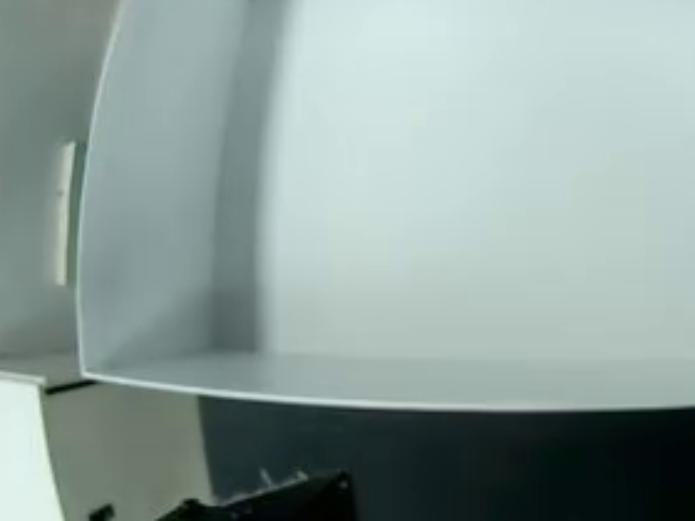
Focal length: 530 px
The distance from the camera to pixel (194,35) comes out to 36.4 cm.
From the look of it, pixel (604,418) is 30.0 cm from the camera.
Straight-line distance, pixel (194,35) to pixel (490,370): 31.8 cm.
The range from the camera to pixel (366,100) is 37.1 cm.
A straight line from pixel (425,1) to pixel (619,3) would be 14.3 cm long.
The camera depth at pixel (515,489) is 31.8 cm.
Measured from the camera, the closer of pixel (425,1) and pixel (490,370) is pixel (490,370).
Relative to the camera, pixel (619,3) sits at a depth of 31.1 cm.
